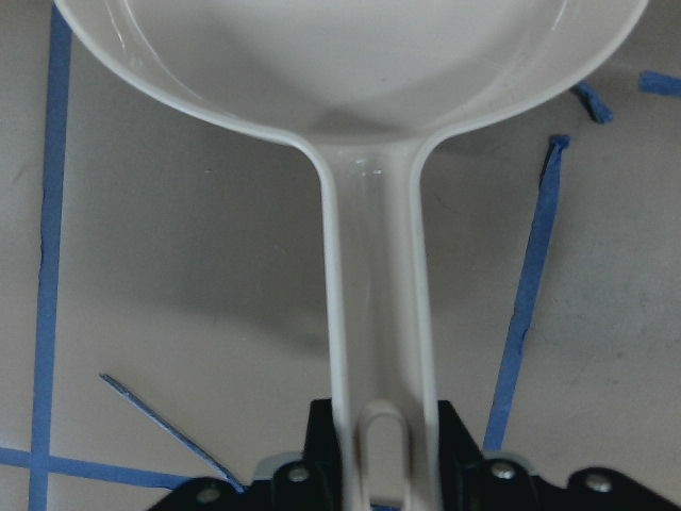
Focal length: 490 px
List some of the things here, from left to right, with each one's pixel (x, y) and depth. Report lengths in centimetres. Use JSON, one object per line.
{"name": "blue tape strip", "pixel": [9, 457], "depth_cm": 26.1}
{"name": "blue tape strip", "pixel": [61, 34], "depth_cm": 22.7}
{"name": "blue tape strip", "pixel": [126, 393], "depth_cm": 25.5}
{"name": "blue tape strip", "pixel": [140, 478], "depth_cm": 26.2}
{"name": "blue tape strip", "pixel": [536, 250], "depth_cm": 24.1}
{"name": "blue tape strip", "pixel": [597, 109], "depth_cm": 22.9}
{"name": "blue tape strip", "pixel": [652, 82], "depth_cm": 22.8}

